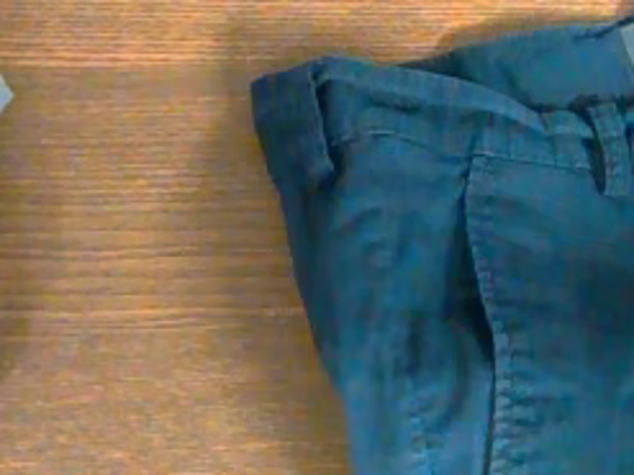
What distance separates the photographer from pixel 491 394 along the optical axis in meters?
0.30

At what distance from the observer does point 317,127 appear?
308 mm

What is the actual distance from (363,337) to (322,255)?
3.3cm

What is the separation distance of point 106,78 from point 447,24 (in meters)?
0.14

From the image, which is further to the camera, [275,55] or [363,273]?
[275,55]

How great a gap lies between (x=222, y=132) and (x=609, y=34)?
16.4 centimetres

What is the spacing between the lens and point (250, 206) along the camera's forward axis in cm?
33.1

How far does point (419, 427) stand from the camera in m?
0.30

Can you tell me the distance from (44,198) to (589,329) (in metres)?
0.21

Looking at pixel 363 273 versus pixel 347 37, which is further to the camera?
pixel 347 37

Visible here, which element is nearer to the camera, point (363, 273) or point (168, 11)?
point (363, 273)

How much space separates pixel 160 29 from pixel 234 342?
0.13 m

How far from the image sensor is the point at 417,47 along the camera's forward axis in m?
0.34

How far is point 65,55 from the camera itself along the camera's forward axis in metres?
0.34

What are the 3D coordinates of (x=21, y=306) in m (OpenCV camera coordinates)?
(-0.109, 0.025, 0.321)

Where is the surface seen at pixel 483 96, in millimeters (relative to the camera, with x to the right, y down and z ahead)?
(65, -55, 319)

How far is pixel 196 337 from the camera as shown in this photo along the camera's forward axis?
0.32 meters

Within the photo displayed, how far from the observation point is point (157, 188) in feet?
1.08

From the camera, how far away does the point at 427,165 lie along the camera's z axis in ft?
1.04

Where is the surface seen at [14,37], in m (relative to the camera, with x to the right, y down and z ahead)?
(-0.119, -0.080, 0.336)

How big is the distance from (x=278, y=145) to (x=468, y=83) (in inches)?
3.06
